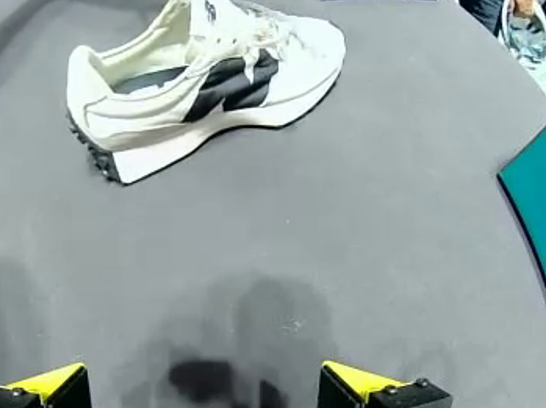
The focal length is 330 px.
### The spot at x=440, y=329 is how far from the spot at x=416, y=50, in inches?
~14.9 inches

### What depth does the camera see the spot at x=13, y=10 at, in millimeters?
~444 millimeters

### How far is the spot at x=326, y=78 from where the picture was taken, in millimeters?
~317 millimeters

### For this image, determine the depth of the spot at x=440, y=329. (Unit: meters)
~0.250 meters

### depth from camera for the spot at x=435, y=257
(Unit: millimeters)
~279 millimeters

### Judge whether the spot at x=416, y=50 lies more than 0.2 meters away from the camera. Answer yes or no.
yes

